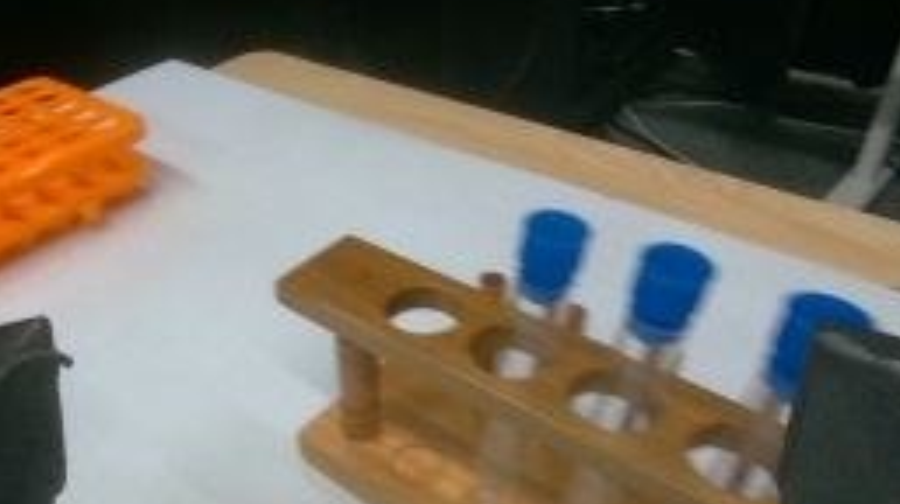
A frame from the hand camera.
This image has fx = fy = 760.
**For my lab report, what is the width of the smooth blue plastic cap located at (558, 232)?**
~0.014 m

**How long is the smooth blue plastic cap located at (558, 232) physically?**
~0.022 m

